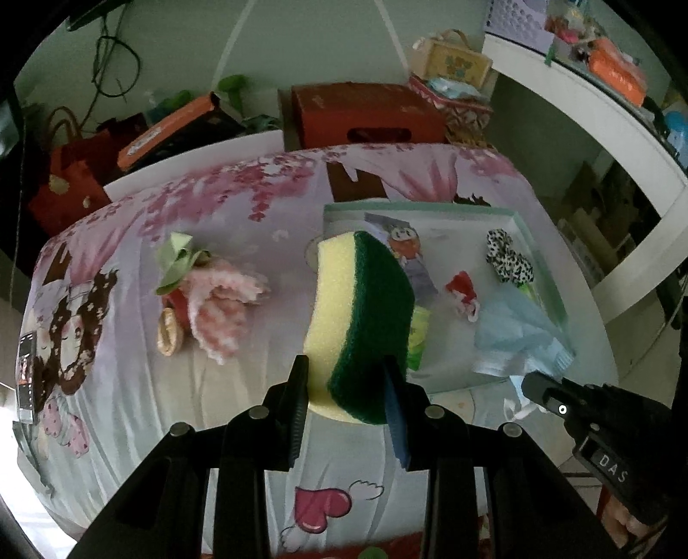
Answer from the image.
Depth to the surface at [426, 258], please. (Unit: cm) 30.9 cm
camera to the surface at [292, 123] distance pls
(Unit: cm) 53.2 cm
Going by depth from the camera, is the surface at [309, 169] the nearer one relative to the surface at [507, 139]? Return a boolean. true
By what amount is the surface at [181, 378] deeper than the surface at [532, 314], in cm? 9.1 cm
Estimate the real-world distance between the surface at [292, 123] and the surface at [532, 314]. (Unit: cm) 63.1 cm
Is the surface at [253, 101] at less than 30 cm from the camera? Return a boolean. false
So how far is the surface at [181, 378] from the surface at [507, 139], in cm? 127.8 cm
